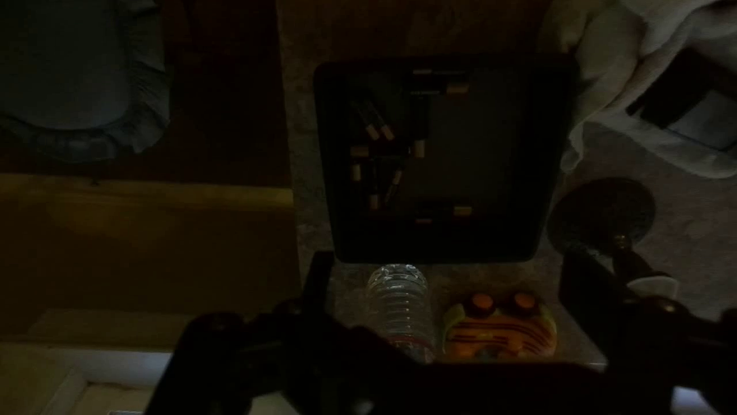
[request] What's the camera's distance to point (x=173, y=44)?
(1) 16.1cm
(2) 25.4cm
(3) 39.9cm
(4) 62.6cm
[reply] 4
[request] How far does the black tray near (x=440, y=247) lie from the point of view of this shot?
(1) 14.4cm
(2) 23.0cm
(3) 58.4cm
(4) 36.6cm
[reply] 4
[request] The dark candle holder near (x=604, y=214) — depth?
(1) 37.6cm
(2) 24.2cm
[reply] 1
[request] Who's farther from the camera here, the orange toy car near (x=501, y=334) or point (x=216, y=260)?
(1) the orange toy car near (x=501, y=334)
(2) point (x=216, y=260)
[reply] 2
[request] Which one is closer up, point (x=251, y=278) or point (x=494, y=197)?
(1) point (x=251, y=278)
(2) point (x=494, y=197)
[reply] 2
